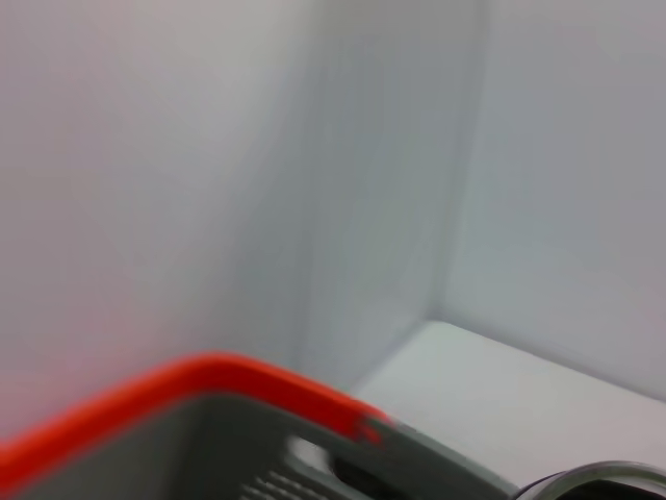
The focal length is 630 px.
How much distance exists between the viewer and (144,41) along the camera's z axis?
348 millimetres

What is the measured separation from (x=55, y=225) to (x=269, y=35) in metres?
0.199

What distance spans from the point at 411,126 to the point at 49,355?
46.3cm

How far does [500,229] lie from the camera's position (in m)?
0.840

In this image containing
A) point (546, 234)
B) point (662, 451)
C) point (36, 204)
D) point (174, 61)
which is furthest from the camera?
point (546, 234)

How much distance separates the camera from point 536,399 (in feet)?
2.516

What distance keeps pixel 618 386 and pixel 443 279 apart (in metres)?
0.260

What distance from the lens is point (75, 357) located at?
374 millimetres

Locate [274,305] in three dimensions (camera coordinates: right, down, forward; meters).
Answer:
(-0.046, 0.045, 0.553)

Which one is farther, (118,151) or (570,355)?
(570,355)

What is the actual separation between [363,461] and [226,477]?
107mm

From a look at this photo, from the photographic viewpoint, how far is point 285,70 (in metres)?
0.467

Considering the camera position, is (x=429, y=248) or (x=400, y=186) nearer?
(x=400, y=186)

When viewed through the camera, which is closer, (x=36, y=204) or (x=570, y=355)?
(x=36, y=204)

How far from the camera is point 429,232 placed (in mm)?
841

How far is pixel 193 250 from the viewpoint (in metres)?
0.437

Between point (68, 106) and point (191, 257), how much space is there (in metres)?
0.146

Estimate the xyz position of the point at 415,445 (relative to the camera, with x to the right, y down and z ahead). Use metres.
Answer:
(0.051, 0.109, 0.362)

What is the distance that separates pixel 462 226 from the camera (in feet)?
2.834

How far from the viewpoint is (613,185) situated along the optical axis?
755 millimetres

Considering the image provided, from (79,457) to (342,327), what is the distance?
0.364 meters

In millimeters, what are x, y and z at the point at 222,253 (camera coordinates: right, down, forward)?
(-77, -1, 468)

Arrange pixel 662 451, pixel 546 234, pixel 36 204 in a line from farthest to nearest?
pixel 546 234 > pixel 662 451 > pixel 36 204
